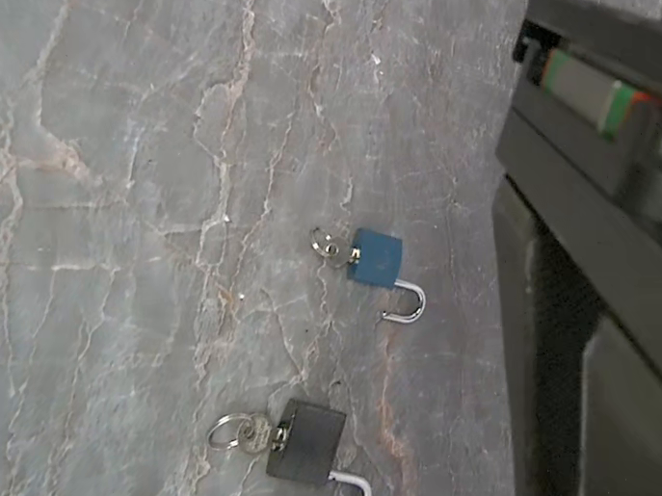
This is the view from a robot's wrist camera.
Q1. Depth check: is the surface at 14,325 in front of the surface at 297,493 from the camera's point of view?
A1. Yes.

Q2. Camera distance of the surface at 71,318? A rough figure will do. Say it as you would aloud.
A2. Twenty-nine centimetres.

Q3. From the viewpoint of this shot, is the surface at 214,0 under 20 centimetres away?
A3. No.

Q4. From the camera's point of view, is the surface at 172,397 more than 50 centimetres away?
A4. No.

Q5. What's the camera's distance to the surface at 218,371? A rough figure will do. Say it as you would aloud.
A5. Thirty-two centimetres.

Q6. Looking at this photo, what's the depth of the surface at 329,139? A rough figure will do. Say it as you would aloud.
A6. Thirty-four centimetres.

